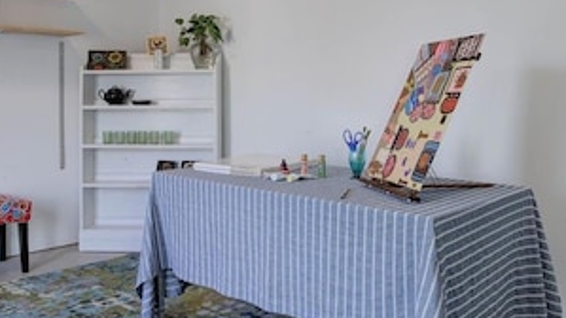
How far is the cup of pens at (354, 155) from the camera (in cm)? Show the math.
Edge pixels: (350, 129), (356, 179)
Physical span ≈ 23.2 cm
Span in pixels = √((356 − 350)² + (179 − 129)²) = 50 px
Focal length ≈ 590 px
Distance from the camera = focal length × physical span / span in pixels = 590 × 23.2 / 50 = 273.8 cm
